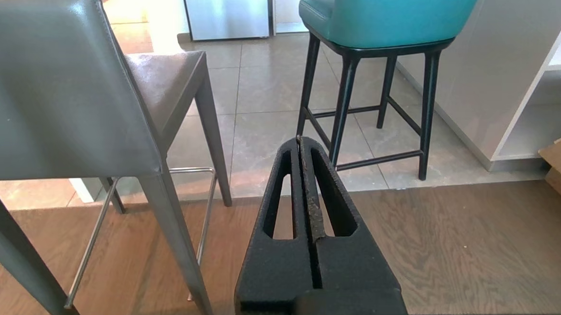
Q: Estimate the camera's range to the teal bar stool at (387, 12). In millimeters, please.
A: 742 millimeters
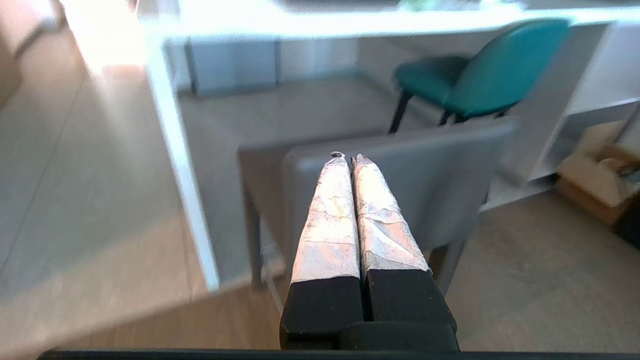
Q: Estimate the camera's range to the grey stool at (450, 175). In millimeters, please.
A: 509 millimeters
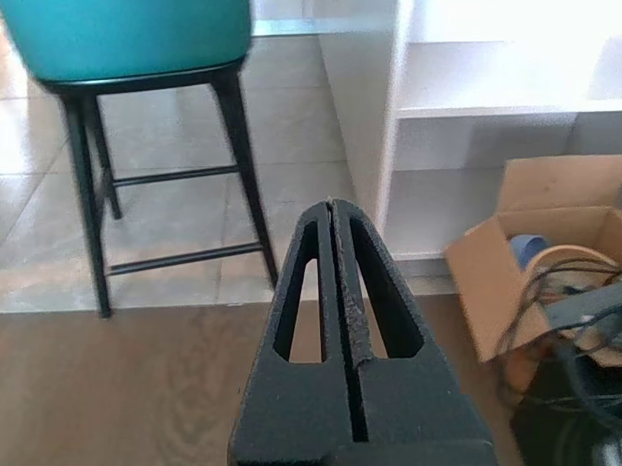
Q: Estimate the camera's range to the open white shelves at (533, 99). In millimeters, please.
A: 875 millimeters
